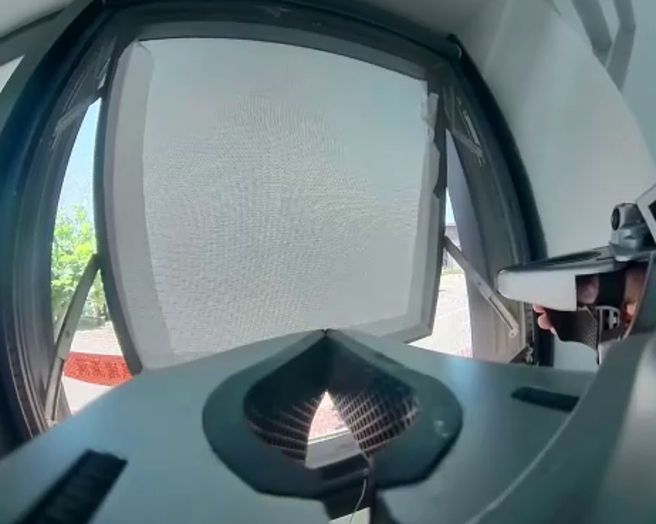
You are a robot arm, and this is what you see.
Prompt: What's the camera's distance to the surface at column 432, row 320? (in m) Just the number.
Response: 0.619

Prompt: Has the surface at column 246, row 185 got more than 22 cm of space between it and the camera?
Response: Yes

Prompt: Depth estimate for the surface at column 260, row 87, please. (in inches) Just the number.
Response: 13.5

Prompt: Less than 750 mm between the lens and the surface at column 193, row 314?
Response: Yes

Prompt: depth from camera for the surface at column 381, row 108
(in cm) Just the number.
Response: 43.9

